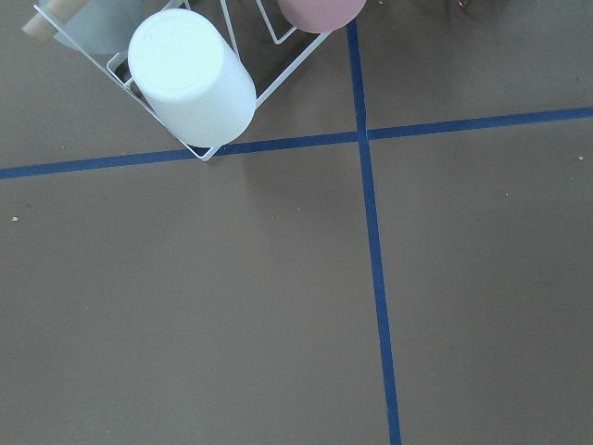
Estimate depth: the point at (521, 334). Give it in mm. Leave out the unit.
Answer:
392
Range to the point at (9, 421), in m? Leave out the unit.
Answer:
0.408
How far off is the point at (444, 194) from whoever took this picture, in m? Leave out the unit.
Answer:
0.402
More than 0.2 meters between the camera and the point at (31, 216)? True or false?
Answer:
True
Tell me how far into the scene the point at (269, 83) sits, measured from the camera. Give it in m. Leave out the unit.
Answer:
0.415
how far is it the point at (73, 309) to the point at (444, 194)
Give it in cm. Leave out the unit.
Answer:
36.8
